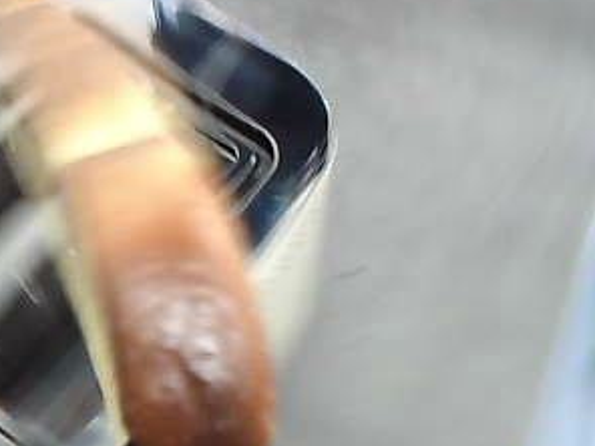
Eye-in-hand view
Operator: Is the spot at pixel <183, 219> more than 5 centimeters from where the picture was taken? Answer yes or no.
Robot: yes
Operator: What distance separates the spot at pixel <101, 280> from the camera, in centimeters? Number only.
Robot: 11.4
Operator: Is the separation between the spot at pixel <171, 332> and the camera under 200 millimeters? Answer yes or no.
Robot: yes
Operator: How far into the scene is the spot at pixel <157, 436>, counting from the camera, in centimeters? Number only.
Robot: 10.3
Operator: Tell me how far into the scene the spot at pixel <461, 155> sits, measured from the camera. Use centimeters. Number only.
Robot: 60.2
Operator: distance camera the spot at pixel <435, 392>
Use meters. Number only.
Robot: 0.523
